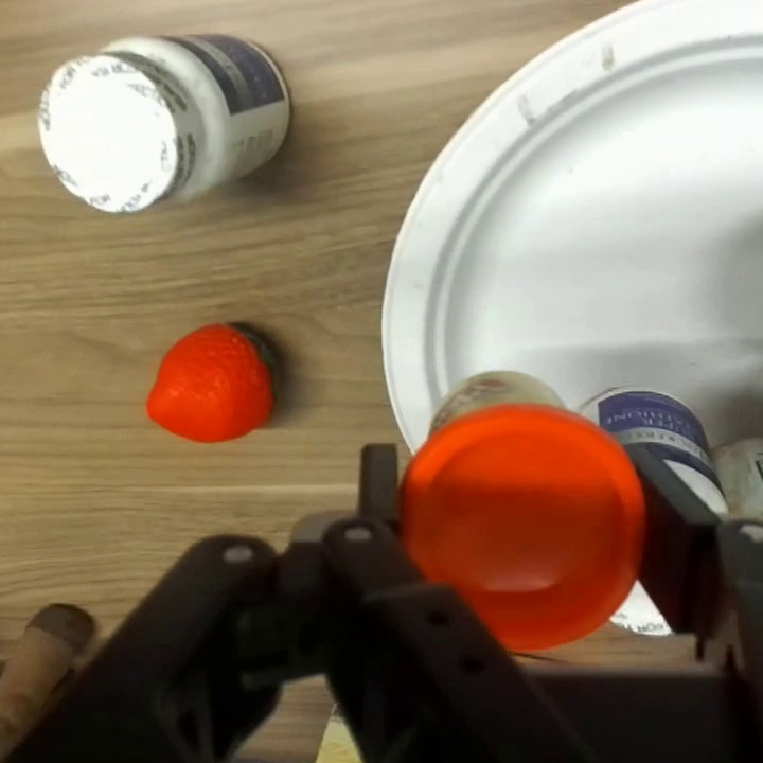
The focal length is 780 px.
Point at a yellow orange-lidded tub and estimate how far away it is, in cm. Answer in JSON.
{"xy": [524, 546], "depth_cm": 15.2}
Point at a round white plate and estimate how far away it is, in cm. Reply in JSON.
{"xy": [608, 213], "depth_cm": 25.6}
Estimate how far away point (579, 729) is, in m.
0.09
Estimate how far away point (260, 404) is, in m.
0.28
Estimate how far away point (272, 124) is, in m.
0.25
